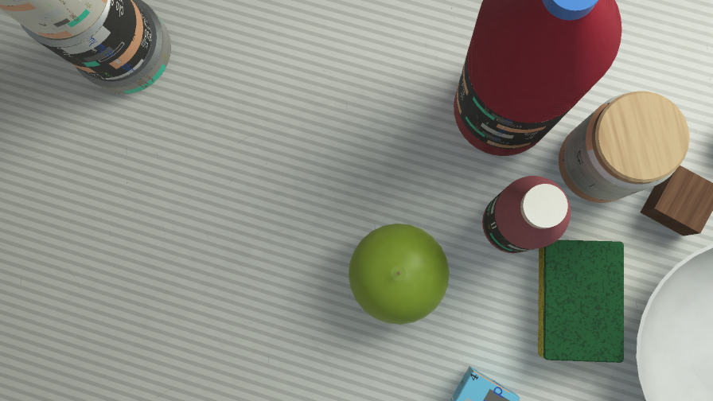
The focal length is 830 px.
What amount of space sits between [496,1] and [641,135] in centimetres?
17.3

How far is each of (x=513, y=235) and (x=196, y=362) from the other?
0.309m

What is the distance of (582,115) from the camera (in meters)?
0.733

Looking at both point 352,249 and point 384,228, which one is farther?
point 352,249

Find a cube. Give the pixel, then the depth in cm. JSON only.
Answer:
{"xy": [681, 202], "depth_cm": 68.0}

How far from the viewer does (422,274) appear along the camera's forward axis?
654 mm

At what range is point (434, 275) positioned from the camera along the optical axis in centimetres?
65.9

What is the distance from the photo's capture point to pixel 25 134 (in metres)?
0.760

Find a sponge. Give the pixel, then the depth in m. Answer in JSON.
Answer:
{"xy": [581, 301], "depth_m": 0.684}

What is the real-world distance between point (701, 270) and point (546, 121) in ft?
0.734

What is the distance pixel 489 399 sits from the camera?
26.66 inches

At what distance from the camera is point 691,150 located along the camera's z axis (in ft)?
2.378

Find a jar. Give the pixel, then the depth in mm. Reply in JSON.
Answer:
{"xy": [624, 147], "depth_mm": 594}

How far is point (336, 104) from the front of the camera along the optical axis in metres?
0.746

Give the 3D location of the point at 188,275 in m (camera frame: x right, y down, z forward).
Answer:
(-0.150, 0.067, 0.739)

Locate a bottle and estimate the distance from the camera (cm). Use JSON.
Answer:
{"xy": [527, 215], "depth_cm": 56.3}

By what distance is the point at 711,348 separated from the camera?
0.704 metres

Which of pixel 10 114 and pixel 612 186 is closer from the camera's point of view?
pixel 612 186

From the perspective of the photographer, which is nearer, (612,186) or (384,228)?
(612,186)

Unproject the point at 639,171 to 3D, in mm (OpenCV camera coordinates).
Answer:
(203, -21, 592)

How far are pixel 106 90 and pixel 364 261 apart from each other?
0.290 m
